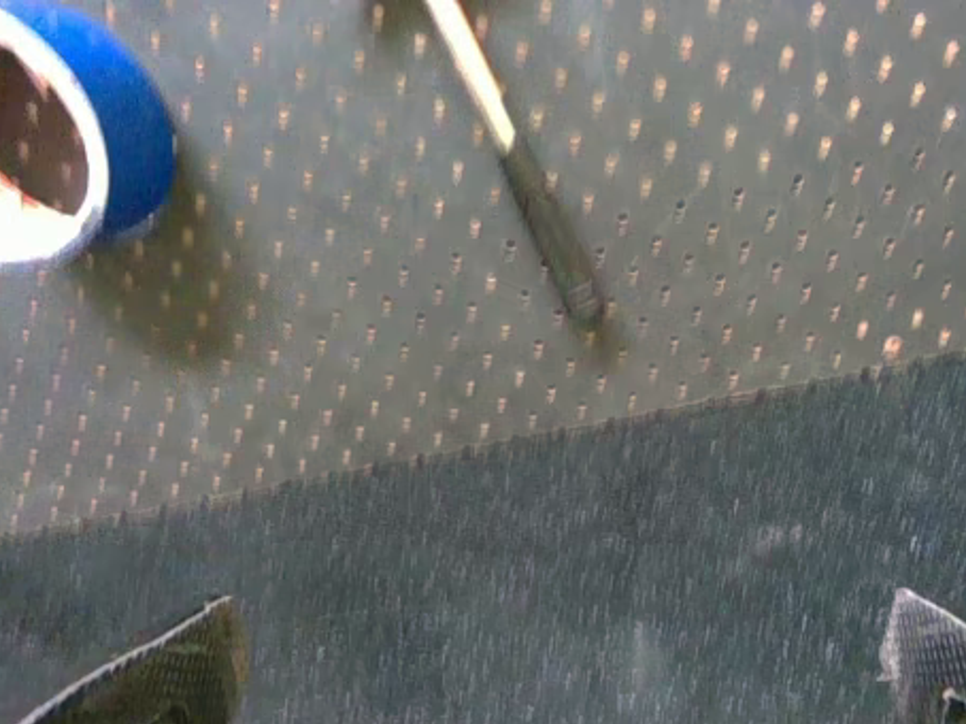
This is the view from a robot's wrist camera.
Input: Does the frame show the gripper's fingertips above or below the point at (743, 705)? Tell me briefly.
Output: In the frame, the gripper's fingertips are above the point at (743, 705).
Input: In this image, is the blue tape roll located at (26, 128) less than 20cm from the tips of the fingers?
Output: no
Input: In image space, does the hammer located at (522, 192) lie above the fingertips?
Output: Yes.
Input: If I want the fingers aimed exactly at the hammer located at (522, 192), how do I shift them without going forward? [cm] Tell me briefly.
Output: Go 2.2cm to the left and 0.7cm up.
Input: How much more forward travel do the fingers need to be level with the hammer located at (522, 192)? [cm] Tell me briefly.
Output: 22.8cm in the pointing direction.
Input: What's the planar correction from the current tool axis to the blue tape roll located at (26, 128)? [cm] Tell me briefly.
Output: The gripper should go 23.1cm to the left and 3.3cm up.
